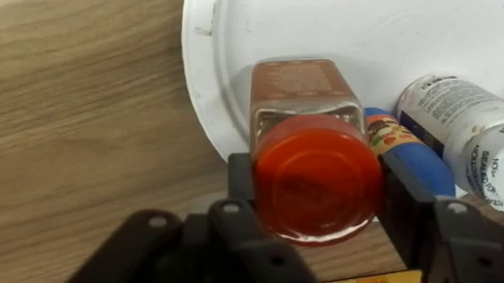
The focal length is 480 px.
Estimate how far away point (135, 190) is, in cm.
28.4
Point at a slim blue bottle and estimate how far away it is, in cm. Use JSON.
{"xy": [391, 137], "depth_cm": 23.8}
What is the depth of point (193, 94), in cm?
24.6
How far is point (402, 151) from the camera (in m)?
0.227
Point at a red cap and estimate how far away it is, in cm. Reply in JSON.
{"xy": [318, 167], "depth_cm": 15.6}
